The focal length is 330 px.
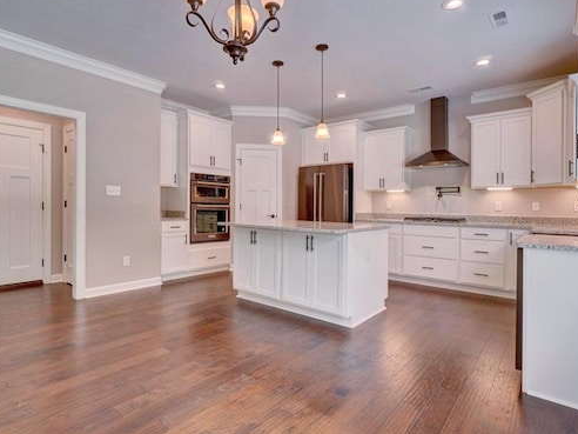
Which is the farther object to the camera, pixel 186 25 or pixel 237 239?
pixel 237 239

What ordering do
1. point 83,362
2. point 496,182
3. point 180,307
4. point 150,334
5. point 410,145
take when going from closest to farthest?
1. point 83,362
2. point 150,334
3. point 180,307
4. point 496,182
5. point 410,145

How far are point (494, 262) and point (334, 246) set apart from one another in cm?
245

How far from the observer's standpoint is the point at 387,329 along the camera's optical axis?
3050 millimetres

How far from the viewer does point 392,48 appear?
11.1ft

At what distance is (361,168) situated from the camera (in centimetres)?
552

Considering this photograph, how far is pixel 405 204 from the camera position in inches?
216

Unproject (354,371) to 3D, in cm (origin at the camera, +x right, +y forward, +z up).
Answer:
(44, 230, -104)

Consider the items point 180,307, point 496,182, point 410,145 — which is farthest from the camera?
point 410,145

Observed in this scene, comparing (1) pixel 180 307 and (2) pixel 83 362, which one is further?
(1) pixel 180 307

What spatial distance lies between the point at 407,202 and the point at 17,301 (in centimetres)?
542

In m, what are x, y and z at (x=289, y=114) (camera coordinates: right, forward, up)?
(0.01, 5.83, 1.83)

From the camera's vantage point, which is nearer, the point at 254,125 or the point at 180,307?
the point at 180,307

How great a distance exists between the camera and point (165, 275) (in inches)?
192

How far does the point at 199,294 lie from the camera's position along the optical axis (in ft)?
13.8

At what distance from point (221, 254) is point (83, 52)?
10.8 ft

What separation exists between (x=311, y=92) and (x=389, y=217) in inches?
96.2

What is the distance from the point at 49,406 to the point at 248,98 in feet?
14.6

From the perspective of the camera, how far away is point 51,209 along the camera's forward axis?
4843 millimetres

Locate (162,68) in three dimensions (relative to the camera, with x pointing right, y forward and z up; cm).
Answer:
(-155, 402, 182)

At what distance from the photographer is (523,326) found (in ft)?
6.70

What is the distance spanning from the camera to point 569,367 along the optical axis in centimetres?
189

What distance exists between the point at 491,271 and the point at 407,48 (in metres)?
2.89
